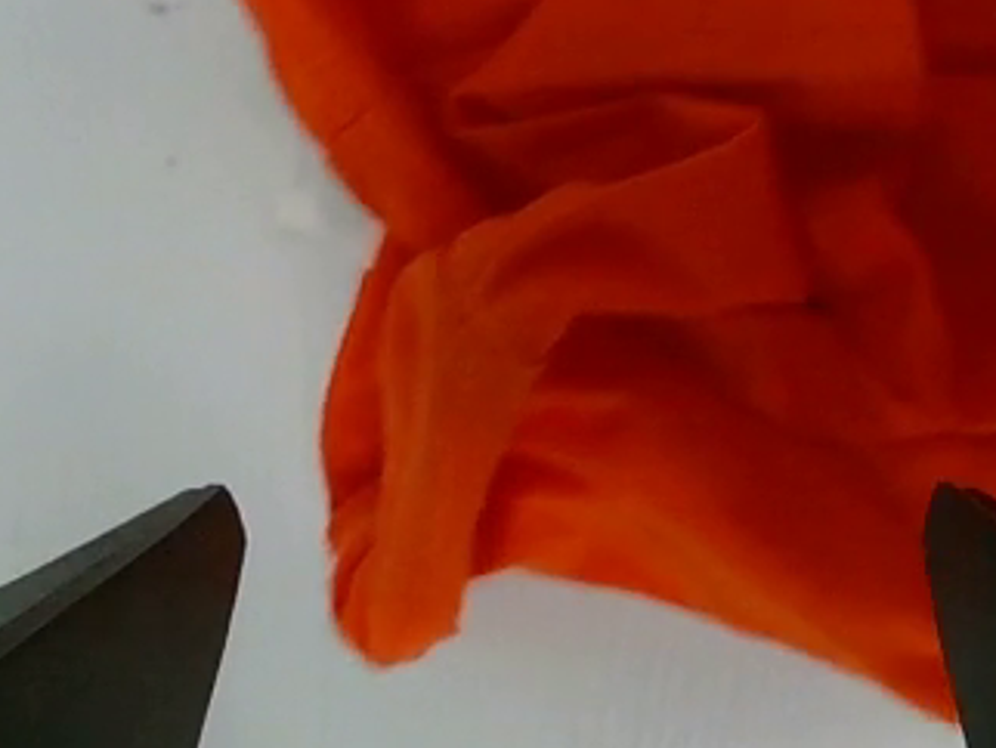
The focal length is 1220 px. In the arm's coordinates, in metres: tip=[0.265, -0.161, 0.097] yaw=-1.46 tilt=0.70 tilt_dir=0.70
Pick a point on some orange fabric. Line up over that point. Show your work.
Orange fabric: at (883, 57)
Spot straight below the gripper: (740, 370)
Gap right in the image ≈ 0.017 m
Gap up in the image ≈ 0.050 m
Image right, in the arm's axes = (cos(yaw), sin(yaw)) = (cos(-1.46), sin(-1.46)) = (0.111, -0.994)
Image up, in the arm's axes = (-sin(yaw), cos(yaw)) = (0.994, 0.111)
Move = gap right × image right + gap up × image up = 0.017 × (0.111, -0.994) + 0.050 × (0.994, 0.111) = (0.052, -0.011) m
Goal = tip + move = (0.265, -0.161) + (0.052, -0.011) = (0.317, -0.172) m
Length of the move = √(0.052² + (-0.011)²) = 0.053 m
Lined up to begin with (within 0.02 m)? 0.053 ≥ 0.02, so no
